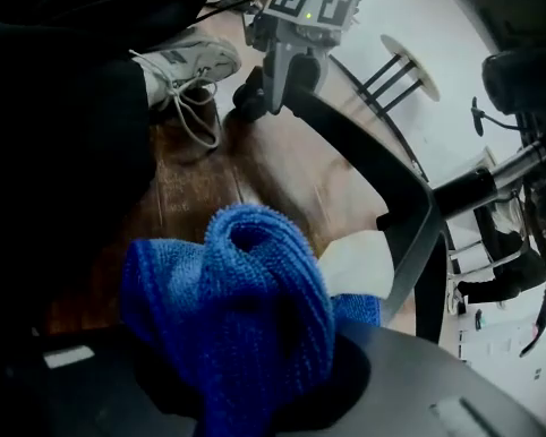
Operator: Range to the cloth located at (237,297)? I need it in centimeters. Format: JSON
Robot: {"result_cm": 5.0}
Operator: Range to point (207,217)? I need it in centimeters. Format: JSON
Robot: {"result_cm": 18.7}
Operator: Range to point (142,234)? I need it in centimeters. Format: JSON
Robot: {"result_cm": 14.0}
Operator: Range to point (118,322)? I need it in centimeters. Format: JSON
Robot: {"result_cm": 10.1}
